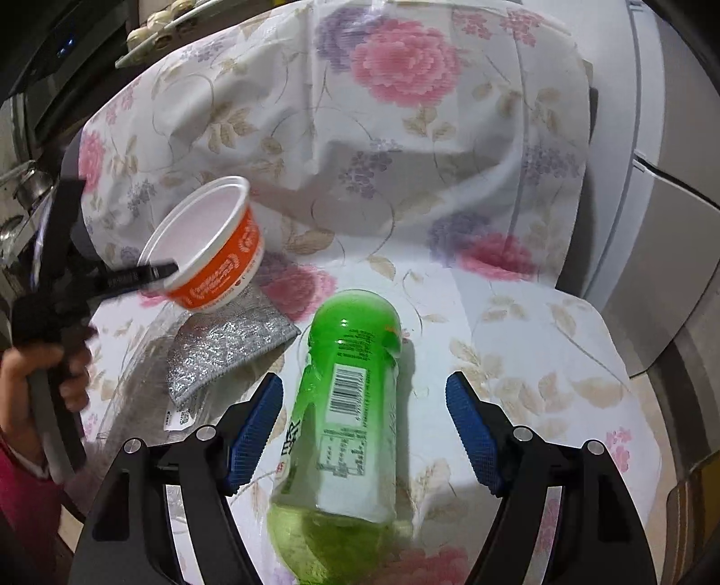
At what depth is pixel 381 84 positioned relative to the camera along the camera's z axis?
0.685 feet

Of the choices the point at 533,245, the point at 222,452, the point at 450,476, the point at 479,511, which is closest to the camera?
the point at 222,452

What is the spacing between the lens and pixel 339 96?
218 mm

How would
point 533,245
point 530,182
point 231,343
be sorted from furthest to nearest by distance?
point 533,245, point 530,182, point 231,343

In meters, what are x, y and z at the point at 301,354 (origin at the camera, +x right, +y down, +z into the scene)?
(-0.054, 0.042, 0.238)

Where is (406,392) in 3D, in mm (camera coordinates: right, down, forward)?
(33, 66, 204)

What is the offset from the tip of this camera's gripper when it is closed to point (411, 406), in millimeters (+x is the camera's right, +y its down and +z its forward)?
(35, 37, 64)

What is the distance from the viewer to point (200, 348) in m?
0.200

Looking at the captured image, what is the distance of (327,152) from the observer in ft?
0.824

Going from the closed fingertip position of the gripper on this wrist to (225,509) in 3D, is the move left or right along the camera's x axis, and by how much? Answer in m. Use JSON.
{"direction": "left", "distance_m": 0.034}

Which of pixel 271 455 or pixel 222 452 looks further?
pixel 271 455

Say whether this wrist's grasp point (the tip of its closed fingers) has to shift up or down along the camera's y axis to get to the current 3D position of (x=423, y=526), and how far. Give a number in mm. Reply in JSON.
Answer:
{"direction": "down", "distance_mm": 97}

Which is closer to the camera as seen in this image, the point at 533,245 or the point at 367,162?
the point at 367,162

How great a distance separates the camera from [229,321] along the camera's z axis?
22.5 centimetres

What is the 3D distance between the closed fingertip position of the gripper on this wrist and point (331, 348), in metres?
0.038

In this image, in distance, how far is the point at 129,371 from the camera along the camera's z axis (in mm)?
233

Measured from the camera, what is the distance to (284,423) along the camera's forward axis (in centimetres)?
18.9

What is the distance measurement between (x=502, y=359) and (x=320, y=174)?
0.251 m

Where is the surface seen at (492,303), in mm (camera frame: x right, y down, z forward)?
(131, -3, 260)

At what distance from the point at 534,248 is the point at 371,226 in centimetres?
20.0

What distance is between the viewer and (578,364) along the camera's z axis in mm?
183

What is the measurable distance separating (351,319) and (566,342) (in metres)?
0.197

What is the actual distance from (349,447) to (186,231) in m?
0.258

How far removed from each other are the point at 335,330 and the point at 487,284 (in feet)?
0.642

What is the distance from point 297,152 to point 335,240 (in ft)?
0.386

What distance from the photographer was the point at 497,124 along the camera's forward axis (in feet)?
0.687

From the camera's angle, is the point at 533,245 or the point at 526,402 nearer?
the point at 526,402
